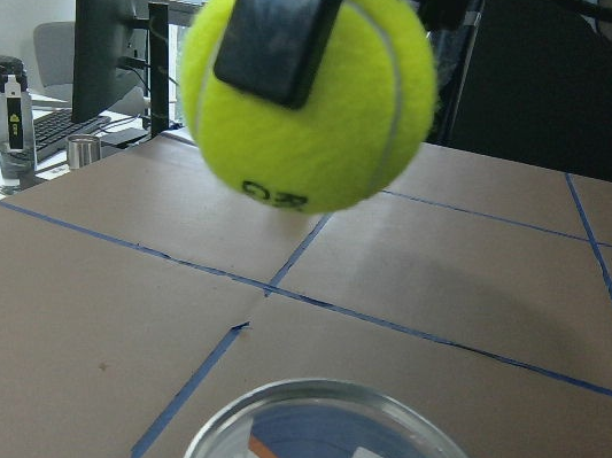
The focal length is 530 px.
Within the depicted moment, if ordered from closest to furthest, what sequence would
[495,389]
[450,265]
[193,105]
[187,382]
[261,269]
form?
[193,105] < [187,382] < [495,389] < [261,269] < [450,265]

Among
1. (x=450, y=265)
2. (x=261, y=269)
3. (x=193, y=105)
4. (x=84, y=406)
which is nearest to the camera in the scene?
(x=193, y=105)

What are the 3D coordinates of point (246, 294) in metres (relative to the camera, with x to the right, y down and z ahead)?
(-0.066, 0.072, 0.584)

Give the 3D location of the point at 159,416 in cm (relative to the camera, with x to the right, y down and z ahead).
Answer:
(-11.5, 14.6, 41.3)

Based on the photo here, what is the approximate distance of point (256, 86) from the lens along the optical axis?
0.123m

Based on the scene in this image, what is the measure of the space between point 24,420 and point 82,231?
315 millimetres

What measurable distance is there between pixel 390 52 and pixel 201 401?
1.223 ft

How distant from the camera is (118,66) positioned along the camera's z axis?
104.8 cm

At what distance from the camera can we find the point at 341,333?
0.546 m

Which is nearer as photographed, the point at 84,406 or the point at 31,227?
the point at 84,406

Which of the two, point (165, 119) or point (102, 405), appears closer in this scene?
point (102, 405)

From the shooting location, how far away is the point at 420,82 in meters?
0.128

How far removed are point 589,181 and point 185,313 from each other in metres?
0.992

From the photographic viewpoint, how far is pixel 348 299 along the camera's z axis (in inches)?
23.89

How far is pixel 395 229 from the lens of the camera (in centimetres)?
80.2

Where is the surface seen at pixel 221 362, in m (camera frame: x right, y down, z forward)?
(-0.077, 0.120, 0.480)

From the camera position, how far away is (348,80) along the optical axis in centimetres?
12.4

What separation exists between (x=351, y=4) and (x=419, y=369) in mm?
441

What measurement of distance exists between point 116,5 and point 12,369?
2.512 feet

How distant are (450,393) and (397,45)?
424 millimetres

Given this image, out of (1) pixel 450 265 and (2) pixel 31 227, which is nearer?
(2) pixel 31 227

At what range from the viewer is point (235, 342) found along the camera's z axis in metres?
0.509

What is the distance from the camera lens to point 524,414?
47.5 centimetres
